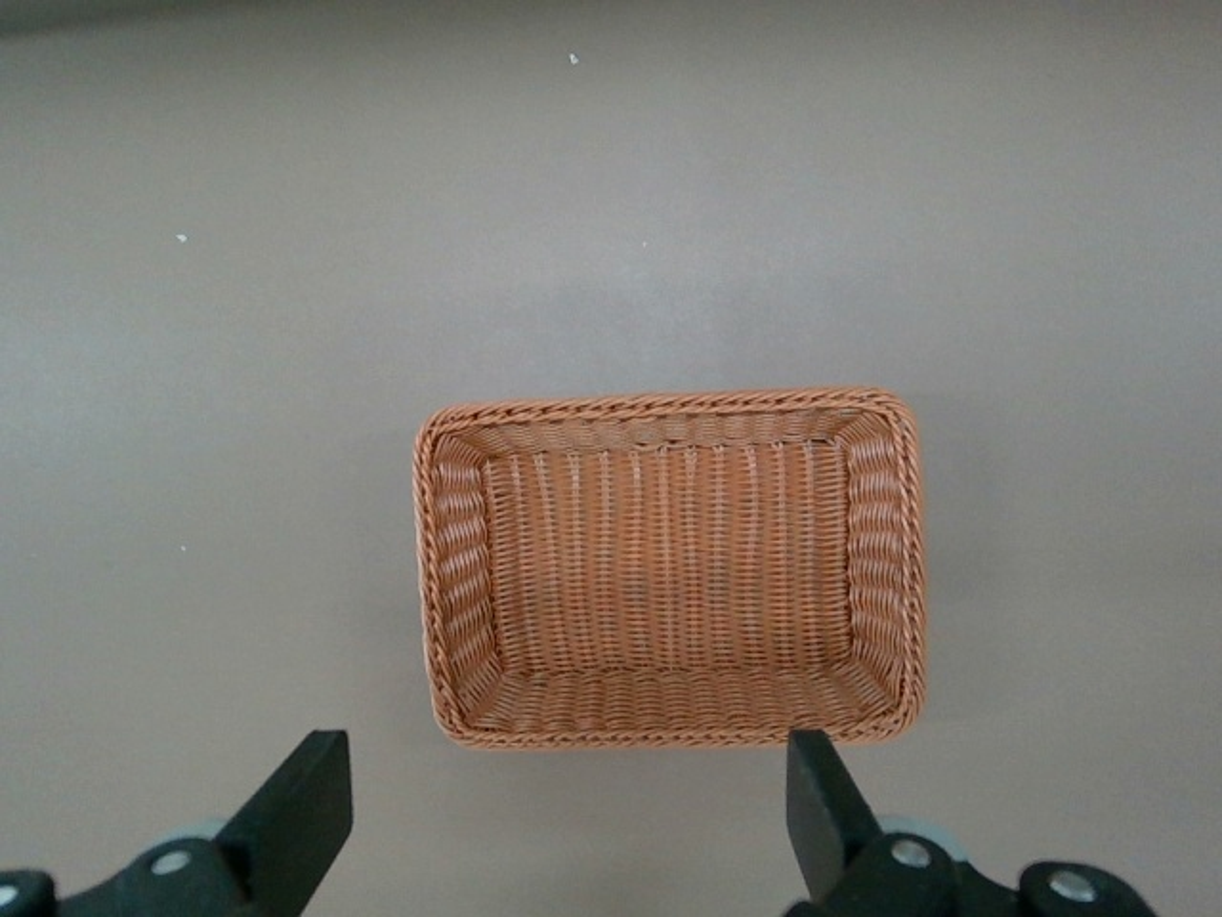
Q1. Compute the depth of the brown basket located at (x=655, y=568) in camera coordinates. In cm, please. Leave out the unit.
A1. 56.9

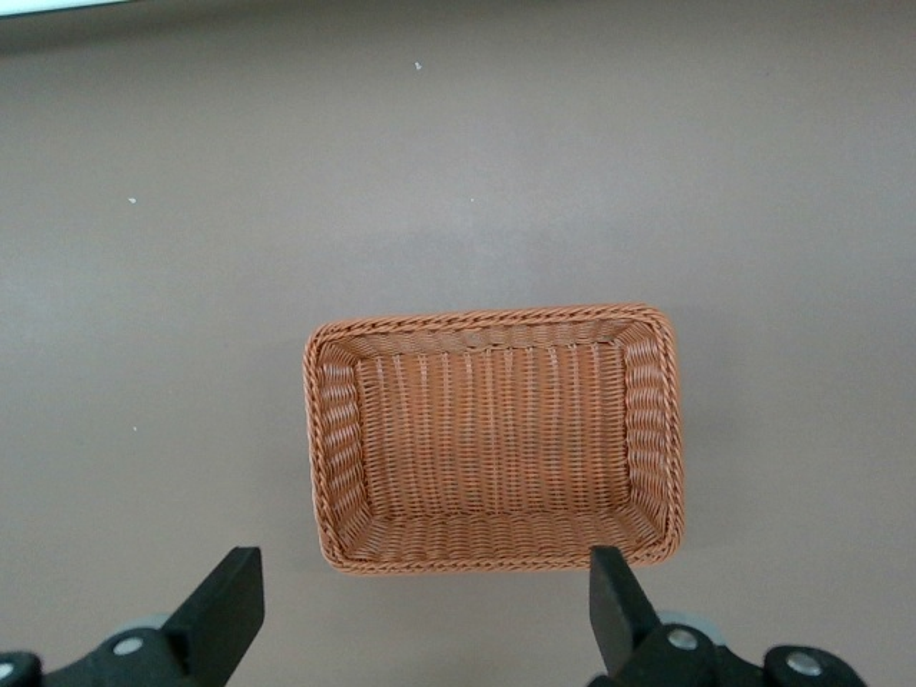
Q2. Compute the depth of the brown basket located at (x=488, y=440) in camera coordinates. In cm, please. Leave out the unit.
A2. 57.7

